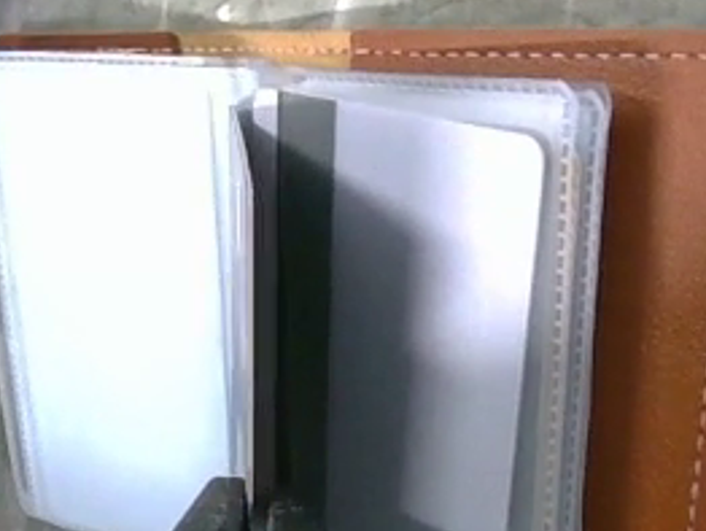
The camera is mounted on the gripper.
Q: What's the camera depth reading for the brown cover at pixel 680,327, in mm?
A: 128 millimetres
Q: At what distance from the camera does the card at pixel 276,327 appear, in mm?
A: 162 millimetres
Q: Give the depth of the surface at 211,60 relative to the camera. Report lengths in mm.
A: 165 millimetres
Q: The surface at 103,281 or the surface at 243,192: which one is farther away from the camera?
A: the surface at 103,281
Q: Does the camera see the surface at 181,510 from a shorter distance than the surface at 327,483? Yes or no?
A: no
